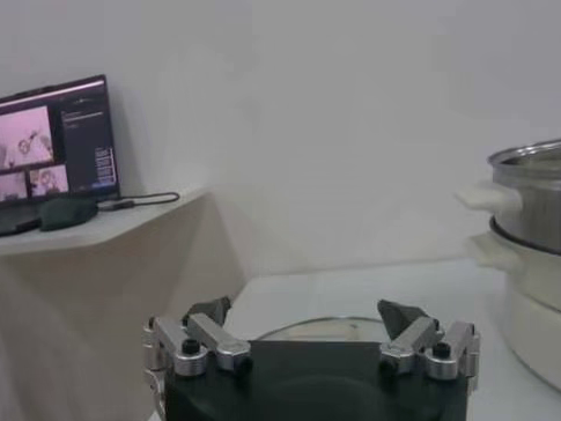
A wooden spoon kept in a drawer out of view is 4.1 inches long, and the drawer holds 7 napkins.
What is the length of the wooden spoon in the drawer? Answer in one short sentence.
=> The wooden spoon is 4.1 inches long.
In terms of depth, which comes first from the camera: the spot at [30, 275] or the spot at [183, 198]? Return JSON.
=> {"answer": "spot at [183, 198]"}
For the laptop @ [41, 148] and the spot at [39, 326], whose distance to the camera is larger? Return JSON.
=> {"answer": "spot at [39, 326]"}
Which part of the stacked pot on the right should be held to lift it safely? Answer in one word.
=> Handles
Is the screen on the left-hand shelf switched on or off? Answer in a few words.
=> Switched on
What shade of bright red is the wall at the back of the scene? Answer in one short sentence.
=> The wall is not red; it is a plain whitish colour.
